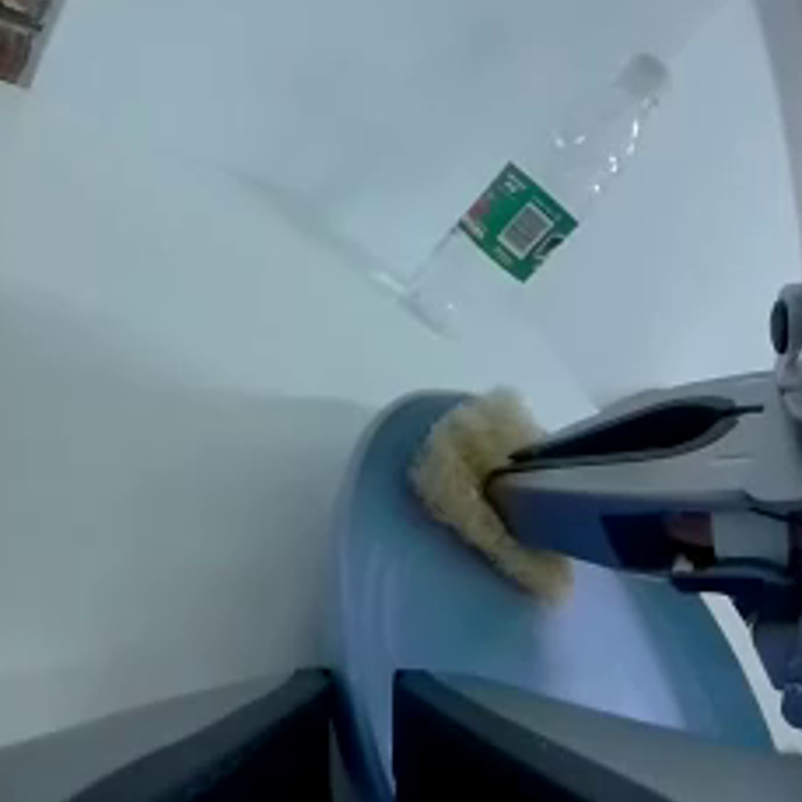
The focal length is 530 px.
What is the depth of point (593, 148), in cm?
29.3
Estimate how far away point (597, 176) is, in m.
0.302
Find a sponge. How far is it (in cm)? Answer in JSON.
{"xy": [467, 481], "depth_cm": 19.5}
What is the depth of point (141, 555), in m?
0.123
